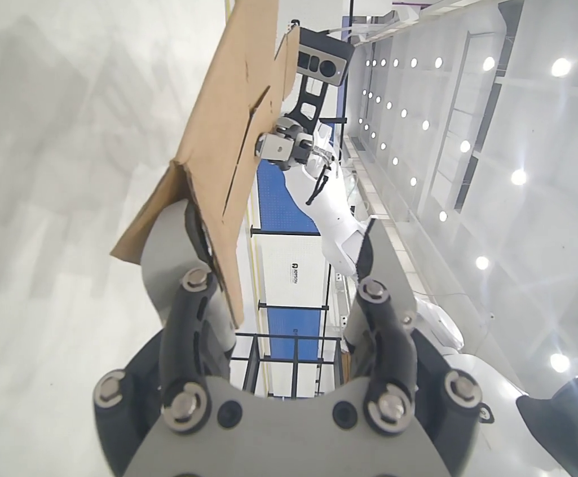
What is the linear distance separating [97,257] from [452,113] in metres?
5.964

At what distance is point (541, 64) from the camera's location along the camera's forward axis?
3.035 metres

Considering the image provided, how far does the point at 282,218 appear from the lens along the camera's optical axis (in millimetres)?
3707

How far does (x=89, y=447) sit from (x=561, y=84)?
15.522 feet

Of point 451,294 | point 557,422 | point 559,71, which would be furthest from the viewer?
point 451,294

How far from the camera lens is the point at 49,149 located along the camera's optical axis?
181 millimetres

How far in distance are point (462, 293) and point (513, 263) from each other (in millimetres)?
1093

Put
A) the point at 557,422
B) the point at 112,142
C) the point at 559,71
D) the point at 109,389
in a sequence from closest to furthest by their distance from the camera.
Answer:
the point at 109,389, the point at 112,142, the point at 557,422, the point at 559,71

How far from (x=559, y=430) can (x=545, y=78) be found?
447.1 centimetres

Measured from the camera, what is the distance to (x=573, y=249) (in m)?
2.818

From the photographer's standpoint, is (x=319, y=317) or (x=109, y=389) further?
(x=319, y=317)

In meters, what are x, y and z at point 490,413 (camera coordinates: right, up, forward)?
(0.300, -0.262, 0.389)

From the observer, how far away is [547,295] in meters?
3.122

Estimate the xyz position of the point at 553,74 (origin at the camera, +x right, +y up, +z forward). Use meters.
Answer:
(3.221, 1.987, 2.898)

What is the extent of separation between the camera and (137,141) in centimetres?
28.4

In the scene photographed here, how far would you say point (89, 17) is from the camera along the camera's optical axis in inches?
7.73

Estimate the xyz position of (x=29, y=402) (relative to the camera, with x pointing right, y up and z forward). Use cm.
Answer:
(-17.9, -11.4, 17.6)

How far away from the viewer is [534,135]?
323.0 centimetres

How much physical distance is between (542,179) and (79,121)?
14.857 ft

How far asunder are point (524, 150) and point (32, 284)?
4805mm

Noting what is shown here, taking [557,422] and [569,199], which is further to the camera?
[569,199]

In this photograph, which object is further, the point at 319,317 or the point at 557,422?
the point at 319,317

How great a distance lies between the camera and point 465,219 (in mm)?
4477
